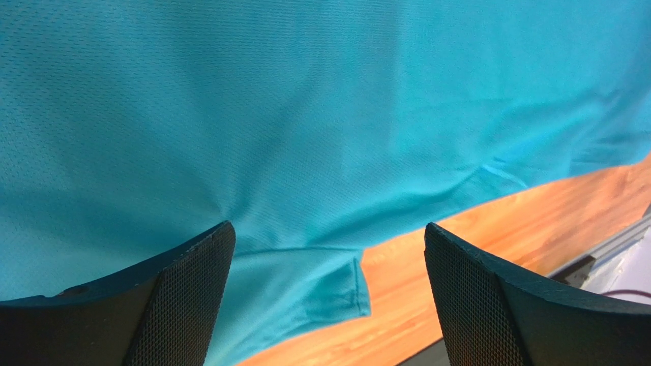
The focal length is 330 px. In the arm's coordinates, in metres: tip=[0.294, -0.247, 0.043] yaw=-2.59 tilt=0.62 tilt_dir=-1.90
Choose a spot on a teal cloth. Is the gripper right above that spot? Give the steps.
Teal cloth: pixel (324, 121)
Going straight down, the gripper lands at: (298, 195)
Offset right in the picture ≈ 0.014 m
Offset up in the picture ≈ 0.038 m
Picture right, in the arm's axes = (cos(yaw), sin(yaw)) = (cos(-2.59), sin(-2.59)) = (-0.852, -0.524)
Picture up, in the arm's axes = (-sin(yaw), cos(yaw)) = (0.524, -0.852)
Move = offset right · picture right + offset up · picture up = 0.014 · (-0.852, -0.524) + 0.038 · (0.524, -0.852) = (0.008, -0.040) m
Target = tip + move = (0.294, -0.247) + (0.008, -0.040) = (0.302, -0.287) m
Length of the move = √(0.008² + (-0.040)²) = 0.041 m
Lined up (within 0.02 m)? 0.041 ≥ 0.02, so no
